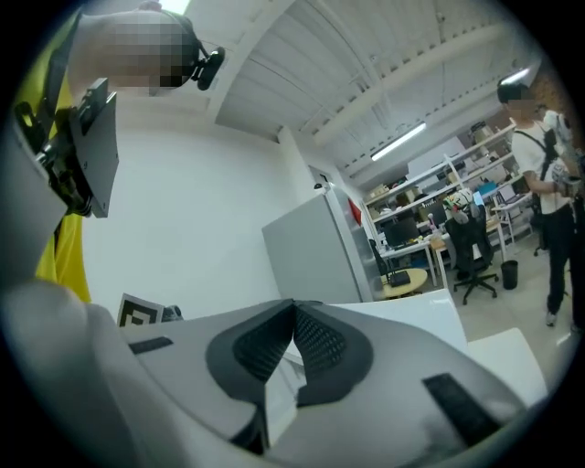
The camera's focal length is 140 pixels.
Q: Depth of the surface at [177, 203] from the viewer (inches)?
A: It's roughly 28.0 inches from the lens.
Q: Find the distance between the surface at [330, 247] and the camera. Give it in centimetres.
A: Its depth is about 64.1 centimetres.
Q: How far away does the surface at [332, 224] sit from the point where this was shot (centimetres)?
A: Somewhere near 63.1 centimetres.
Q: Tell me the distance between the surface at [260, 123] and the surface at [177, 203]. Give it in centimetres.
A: That's roughly 145.6 centimetres.
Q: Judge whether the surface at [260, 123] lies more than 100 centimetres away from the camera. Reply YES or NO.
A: YES.
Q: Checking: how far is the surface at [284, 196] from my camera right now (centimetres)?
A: Its depth is about 137.2 centimetres.
